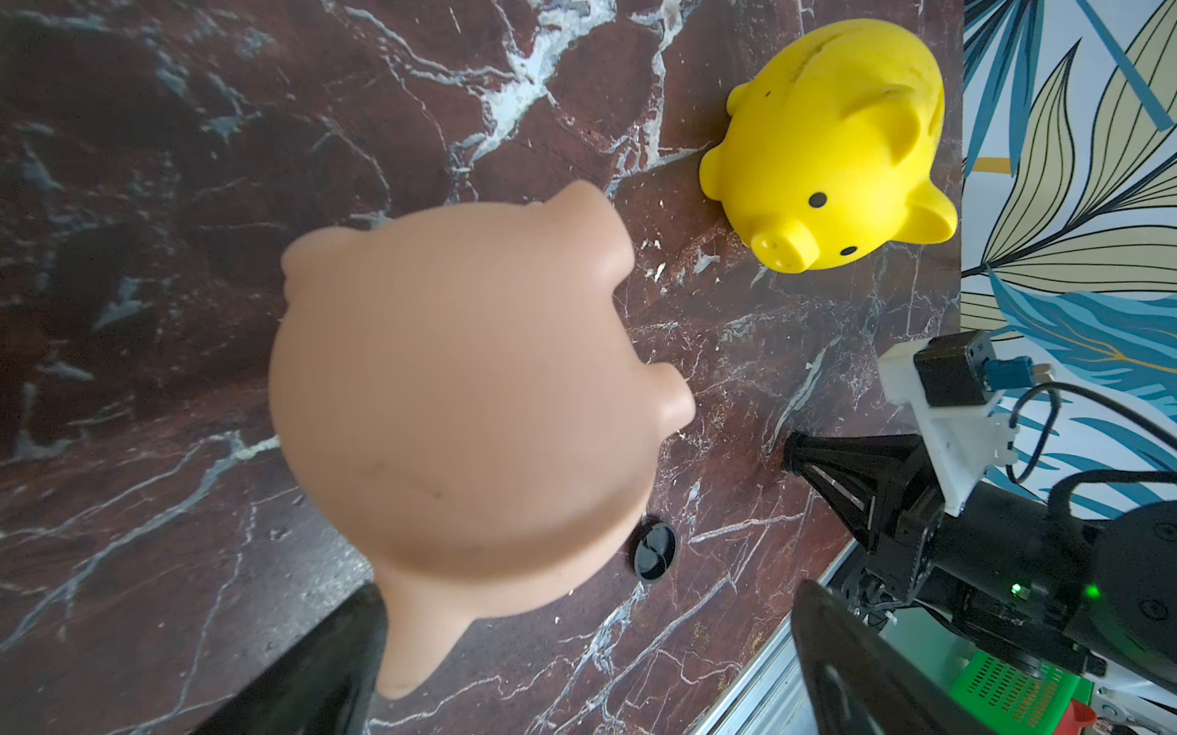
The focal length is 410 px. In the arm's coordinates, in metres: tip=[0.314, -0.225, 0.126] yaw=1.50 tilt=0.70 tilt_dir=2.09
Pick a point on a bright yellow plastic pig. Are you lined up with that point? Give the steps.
Bright yellow plastic pig: at (815, 172)
Where the gripper would land if it went straight down: (448, 466)
Error right in the image ~ 0.148 m
Error up in the image ~ 0.123 m
Image right, in the arm's axes = (cos(yaw), sin(yaw)) = (cos(1.50), sin(1.50)) = (0.071, 0.997)
Image up, in the arm's axes = (-sin(yaw), cos(yaw)) = (-0.997, 0.071)
Move = error right * image right + error up * image up = 0.148 * (0.071, 0.997) + 0.123 * (-0.997, 0.071) = (-0.112, 0.156) m
Target = tip + move = (0.314, -0.225) + (-0.112, 0.156) = (0.202, -0.069) m
Distance to move = sqrt((-0.112)**2 + 0.156**2) = 0.192 m
Lined up (within 0.02 m)? 0.192 >= 0.02, so no
